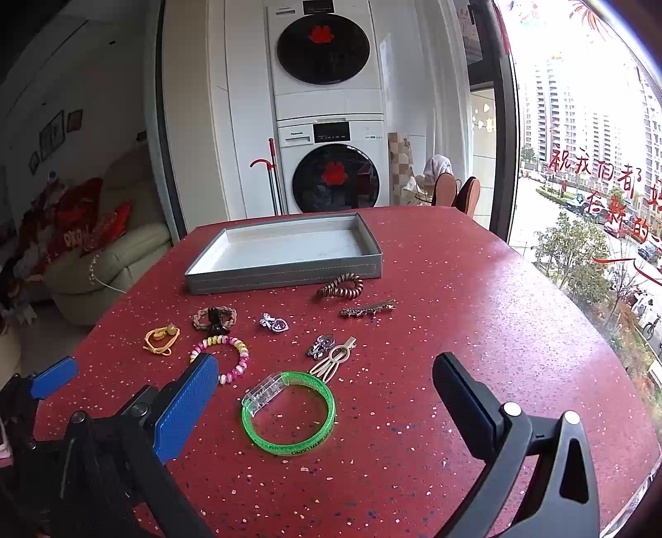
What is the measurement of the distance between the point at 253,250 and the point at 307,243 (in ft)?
0.350

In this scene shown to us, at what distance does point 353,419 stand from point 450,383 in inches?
4.84

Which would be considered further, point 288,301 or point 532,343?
point 288,301

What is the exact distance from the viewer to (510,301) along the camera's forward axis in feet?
0.908

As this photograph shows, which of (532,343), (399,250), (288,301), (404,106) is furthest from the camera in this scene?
(404,106)

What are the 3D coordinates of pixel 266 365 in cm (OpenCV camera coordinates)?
(-5.7, 8.2, 23.9)

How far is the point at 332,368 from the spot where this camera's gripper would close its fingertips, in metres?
0.106

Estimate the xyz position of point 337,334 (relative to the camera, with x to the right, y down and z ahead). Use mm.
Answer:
(15, 55, 270)

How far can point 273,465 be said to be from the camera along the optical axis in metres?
0.149

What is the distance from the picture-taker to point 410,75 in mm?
1105

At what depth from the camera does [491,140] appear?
3.549ft

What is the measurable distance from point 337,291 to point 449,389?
9.10 inches

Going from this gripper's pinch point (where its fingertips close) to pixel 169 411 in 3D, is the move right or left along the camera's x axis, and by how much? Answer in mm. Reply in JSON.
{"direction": "left", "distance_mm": 50}

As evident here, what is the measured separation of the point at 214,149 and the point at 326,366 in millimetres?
1177

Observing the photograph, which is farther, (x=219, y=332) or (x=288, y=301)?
(x=288, y=301)

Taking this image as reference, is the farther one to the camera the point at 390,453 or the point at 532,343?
the point at 532,343

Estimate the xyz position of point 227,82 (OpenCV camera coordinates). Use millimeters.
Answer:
(-558, -1160, 1053)

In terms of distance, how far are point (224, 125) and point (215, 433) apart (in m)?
1.413

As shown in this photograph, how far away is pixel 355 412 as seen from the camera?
186 millimetres

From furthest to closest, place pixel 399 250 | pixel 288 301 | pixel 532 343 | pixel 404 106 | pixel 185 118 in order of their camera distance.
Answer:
pixel 404 106
pixel 185 118
pixel 399 250
pixel 288 301
pixel 532 343

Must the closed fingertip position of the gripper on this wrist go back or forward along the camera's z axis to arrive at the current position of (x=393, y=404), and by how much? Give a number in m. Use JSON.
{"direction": "forward", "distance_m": 0.058}

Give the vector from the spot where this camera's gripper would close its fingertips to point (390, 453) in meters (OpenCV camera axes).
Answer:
(0.047, 0.088, 0.021)

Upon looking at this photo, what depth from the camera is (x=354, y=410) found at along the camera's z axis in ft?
0.618

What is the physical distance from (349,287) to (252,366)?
0.172m

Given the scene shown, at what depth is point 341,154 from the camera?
1294mm

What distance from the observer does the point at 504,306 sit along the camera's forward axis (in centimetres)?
27.1

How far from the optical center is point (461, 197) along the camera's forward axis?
98.2cm
